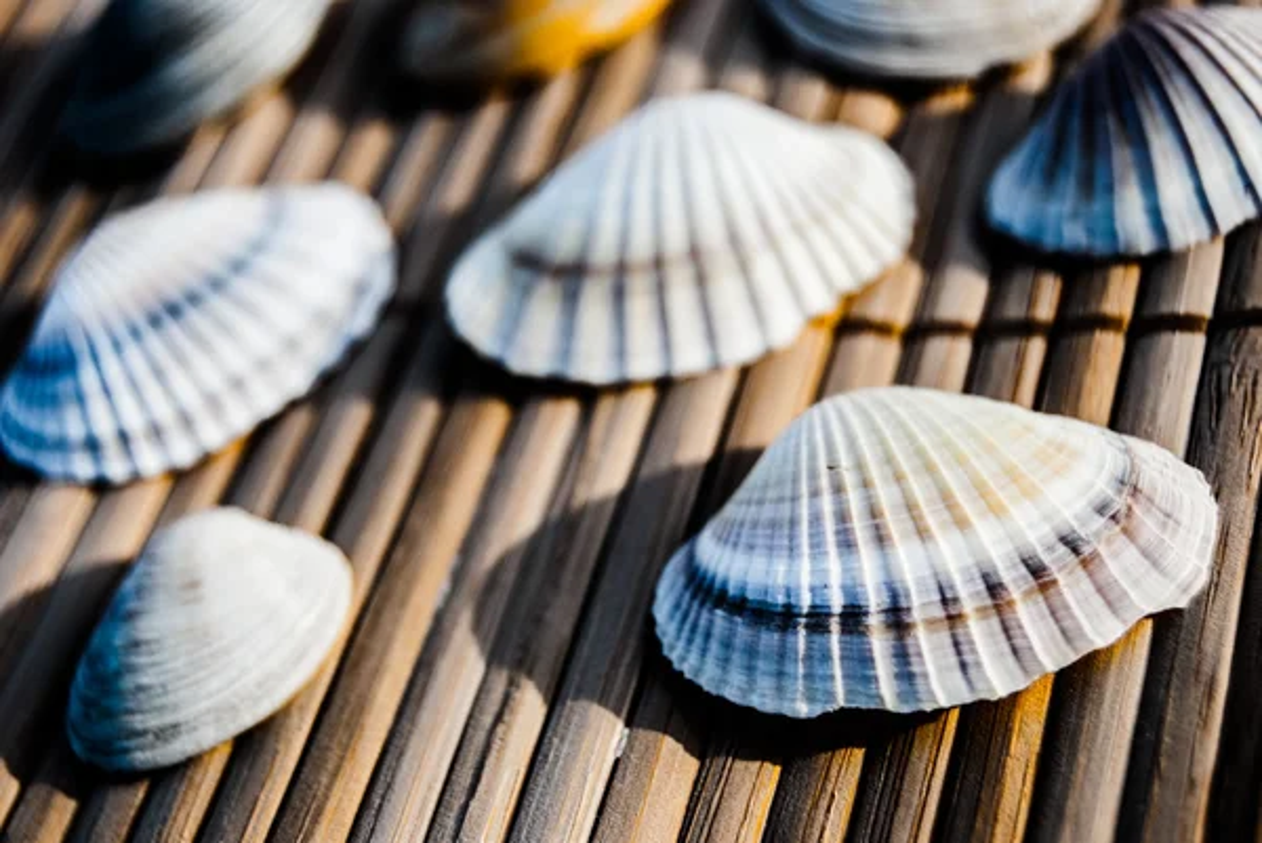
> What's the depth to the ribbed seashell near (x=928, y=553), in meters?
Maybe 0.088 meters.
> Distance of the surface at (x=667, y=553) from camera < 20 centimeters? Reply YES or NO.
YES
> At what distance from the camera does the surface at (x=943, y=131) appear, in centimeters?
It's 11.5 centimeters away.
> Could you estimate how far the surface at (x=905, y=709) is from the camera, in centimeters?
8.6 centimeters.
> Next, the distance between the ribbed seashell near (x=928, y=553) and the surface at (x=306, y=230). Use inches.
Roughly 2.3 inches in a straight line.
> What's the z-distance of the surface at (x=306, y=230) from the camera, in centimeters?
Its depth is about 11.8 centimeters.
